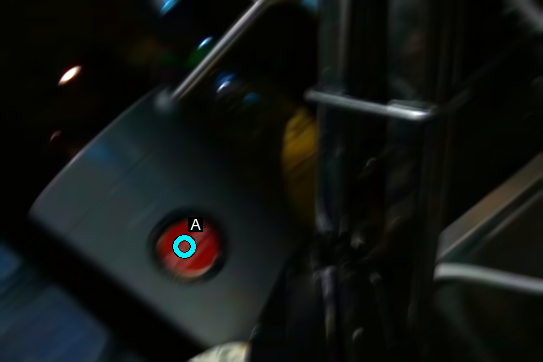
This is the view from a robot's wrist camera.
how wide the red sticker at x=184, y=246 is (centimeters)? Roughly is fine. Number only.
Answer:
4
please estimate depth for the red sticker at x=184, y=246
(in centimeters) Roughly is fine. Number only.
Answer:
27
